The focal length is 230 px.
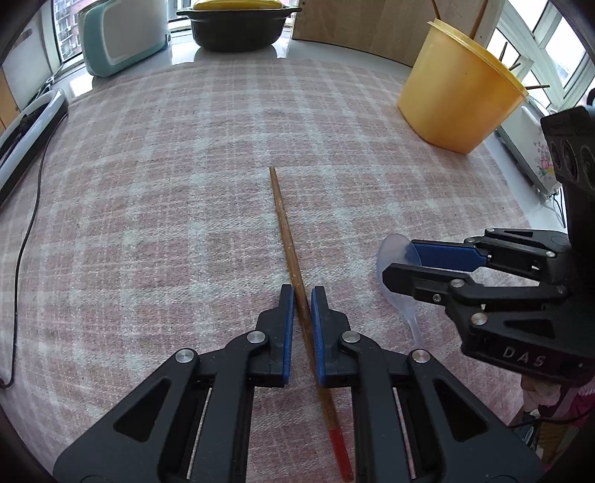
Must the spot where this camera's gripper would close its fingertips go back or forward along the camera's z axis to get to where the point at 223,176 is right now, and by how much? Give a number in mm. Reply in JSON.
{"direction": "forward", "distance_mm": 23}

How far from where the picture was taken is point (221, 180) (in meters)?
0.152

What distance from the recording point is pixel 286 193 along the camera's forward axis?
6.18 inches

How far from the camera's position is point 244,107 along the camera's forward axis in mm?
191

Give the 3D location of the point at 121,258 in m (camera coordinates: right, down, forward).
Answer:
(-0.114, 0.015, 0.114)

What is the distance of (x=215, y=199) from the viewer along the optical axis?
145 millimetres

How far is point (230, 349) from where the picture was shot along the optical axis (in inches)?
2.79

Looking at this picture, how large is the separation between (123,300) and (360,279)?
150 millimetres

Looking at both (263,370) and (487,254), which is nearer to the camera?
(263,370)

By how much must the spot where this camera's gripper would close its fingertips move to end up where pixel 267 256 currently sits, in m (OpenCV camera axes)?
(-0.018, -0.022, 0.005)

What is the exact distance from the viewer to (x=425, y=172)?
201mm

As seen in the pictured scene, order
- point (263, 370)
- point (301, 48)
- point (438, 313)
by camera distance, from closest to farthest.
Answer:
point (263, 370) < point (438, 313) < point (301, 48)

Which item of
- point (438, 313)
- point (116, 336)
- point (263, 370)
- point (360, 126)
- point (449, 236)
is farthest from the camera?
point (360, 126)

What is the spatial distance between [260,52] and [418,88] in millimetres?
235

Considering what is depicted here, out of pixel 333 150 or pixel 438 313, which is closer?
pixel 438 313

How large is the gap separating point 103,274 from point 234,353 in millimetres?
111

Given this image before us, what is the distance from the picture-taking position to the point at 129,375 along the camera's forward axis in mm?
86

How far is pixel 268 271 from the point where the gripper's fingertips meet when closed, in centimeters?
2.2

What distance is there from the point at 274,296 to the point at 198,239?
57 mm

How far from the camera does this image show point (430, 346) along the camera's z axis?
0.418ft

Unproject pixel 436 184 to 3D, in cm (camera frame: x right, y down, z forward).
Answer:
(14.0, -5.1, 19.8)

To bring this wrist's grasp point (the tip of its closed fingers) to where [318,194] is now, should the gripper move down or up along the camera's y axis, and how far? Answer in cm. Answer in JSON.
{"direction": "up", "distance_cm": 6.3}

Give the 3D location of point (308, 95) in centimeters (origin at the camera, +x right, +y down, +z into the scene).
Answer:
(1.1, -15.3, 21.9)

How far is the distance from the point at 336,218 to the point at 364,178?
5.0cm

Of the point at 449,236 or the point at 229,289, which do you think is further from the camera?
the point at 449,236

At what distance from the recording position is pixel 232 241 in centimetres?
13.5

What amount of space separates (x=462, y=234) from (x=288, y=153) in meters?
0.176
